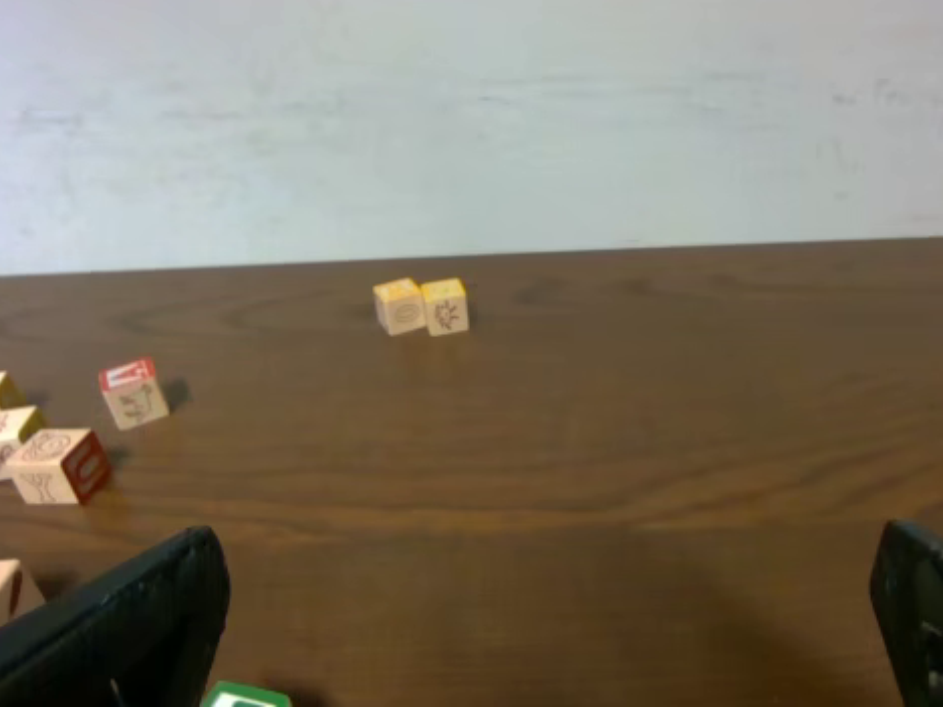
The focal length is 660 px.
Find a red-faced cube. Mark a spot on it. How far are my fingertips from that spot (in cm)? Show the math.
Where the fingertips would meet: pixel (534, 581), depth ≈ 9.5 cm
Red-faced cube: pixel (61, 468), depth ≈ 33.7 cm
Forward = object depth - fingertip depth = 33.7 - 9.5 = 24.2 cm
Right of the fingertips ≈ -24.7 cm
Down from the fingertips ≈ 3.1 cm
Distance = √(forward² + right² + down²) = √(24.2² + (-24.7)² + 3.1²) = 34.7 cm
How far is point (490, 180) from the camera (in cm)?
58.5
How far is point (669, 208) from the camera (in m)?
0.600
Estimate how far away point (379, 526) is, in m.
0.328
